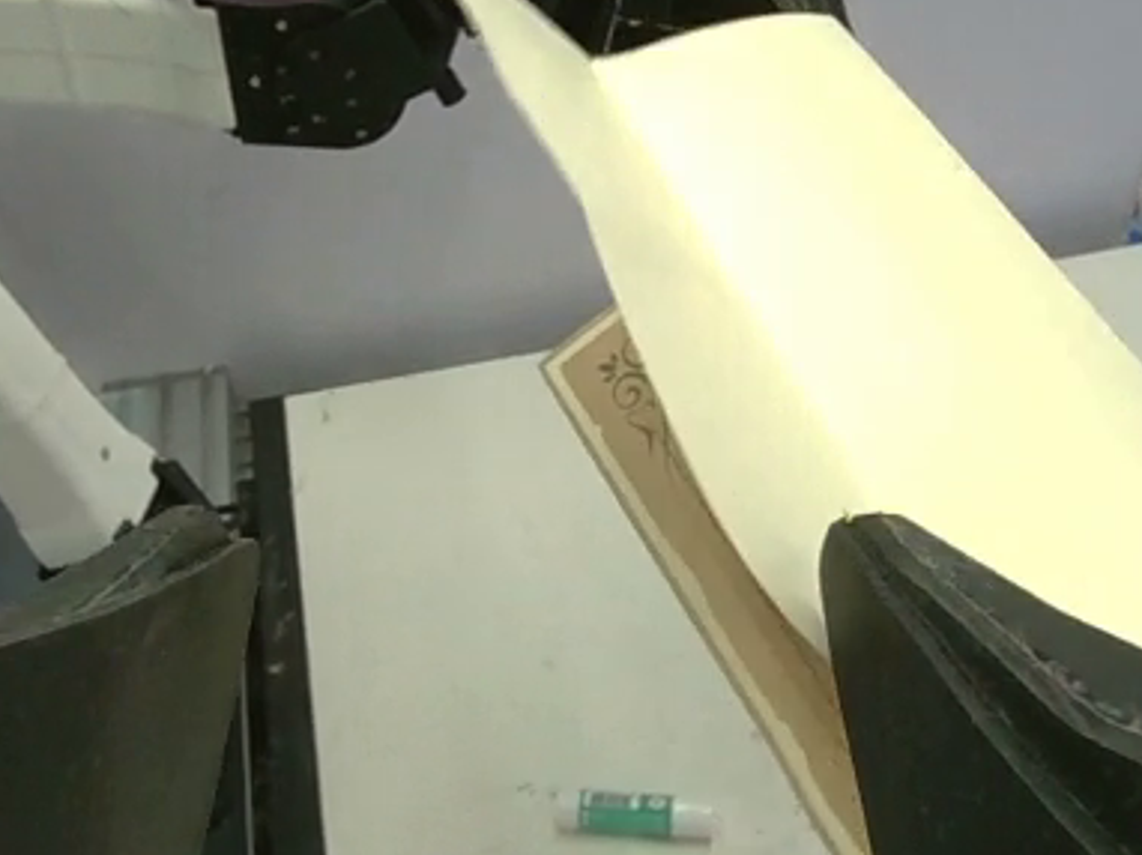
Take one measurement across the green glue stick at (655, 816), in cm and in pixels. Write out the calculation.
True size: about 8.3 cm
Edges: (557, 808), (715, 821)
Apparent size = sqrt((715 - 557)^2 + (821 - 808)^2) = 159 px
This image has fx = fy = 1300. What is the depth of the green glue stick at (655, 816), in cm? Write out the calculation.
Distance from the camera = focal length * true size / apparent size = 1300 * 8.3 / 159 = 67.9 cm
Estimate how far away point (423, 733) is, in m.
0.728
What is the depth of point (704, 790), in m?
0.690
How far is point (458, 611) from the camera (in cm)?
79.3
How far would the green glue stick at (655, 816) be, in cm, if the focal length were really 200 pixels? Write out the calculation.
Distance from the camera = focal length * true size / apparent size = 200 * 8.3 / 159 = 10.4 cm
